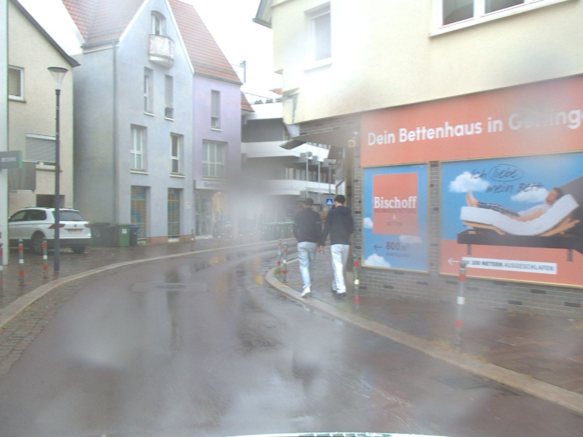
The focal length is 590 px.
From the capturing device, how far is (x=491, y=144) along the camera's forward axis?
9165 millimetres

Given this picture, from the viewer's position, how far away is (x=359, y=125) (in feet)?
36.6

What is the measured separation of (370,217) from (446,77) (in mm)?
2898

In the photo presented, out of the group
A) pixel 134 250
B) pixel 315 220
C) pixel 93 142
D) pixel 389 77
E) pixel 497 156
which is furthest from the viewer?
pixel 93 142

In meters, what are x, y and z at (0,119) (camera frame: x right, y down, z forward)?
(-8.05, -2.63, 16.61)

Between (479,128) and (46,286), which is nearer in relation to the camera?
(479,128)

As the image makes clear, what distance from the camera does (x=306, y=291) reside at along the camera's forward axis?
36.9ft

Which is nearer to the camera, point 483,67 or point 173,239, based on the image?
point 483,67

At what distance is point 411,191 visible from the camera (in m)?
10.4

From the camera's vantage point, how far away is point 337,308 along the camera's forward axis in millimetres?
9458

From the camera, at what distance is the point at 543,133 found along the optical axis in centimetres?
850

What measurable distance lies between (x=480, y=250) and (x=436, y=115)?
90.3 inches

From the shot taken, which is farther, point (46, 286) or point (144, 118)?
point (144, 118)

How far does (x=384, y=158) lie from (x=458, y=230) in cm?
199

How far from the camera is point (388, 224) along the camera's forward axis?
35.7 feet

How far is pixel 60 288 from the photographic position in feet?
39.7

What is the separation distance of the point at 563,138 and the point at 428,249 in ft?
9.53

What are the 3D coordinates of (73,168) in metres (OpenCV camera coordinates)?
(-10.40, -2.26, 28.51)

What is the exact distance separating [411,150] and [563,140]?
2.71 m

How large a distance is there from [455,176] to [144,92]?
23.2 meters

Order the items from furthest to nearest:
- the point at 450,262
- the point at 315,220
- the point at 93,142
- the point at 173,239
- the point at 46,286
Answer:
the point at 173,239
the point at 93,142
the point at 46,286
the point at 315,220
the point at 450,262

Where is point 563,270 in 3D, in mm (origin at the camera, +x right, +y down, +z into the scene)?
(3917, 707, 8332)

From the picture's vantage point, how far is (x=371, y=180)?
36.5 feet
